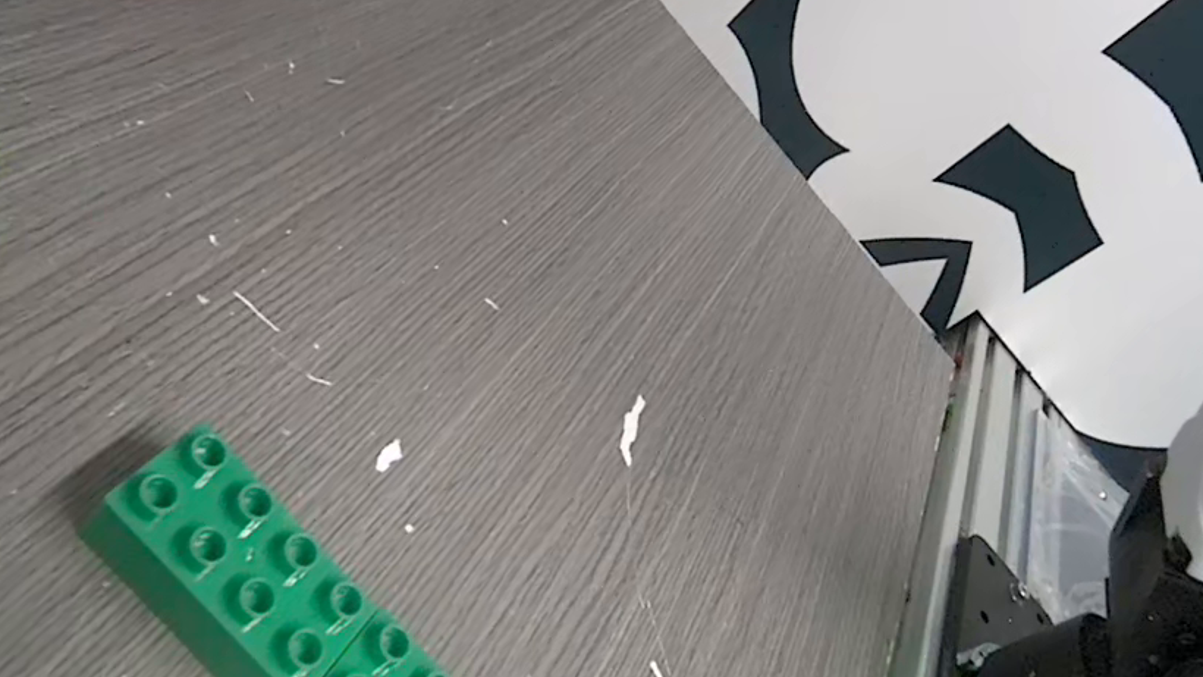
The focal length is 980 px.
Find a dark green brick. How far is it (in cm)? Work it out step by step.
Location: (191, 530)
Endpoints: (137, 473), (326, 672)
Size in the image = sqrt((326 - 137)**2 + (672 - 473)**2) = 274 px
Physical size ~ 6.3 cm
Depth = focal length * physical size / size in the image = 980 * 6.3 / 274 = 22.5 cm
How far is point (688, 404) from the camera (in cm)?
42.9
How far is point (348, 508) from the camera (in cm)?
29.0
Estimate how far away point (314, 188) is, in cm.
34.4
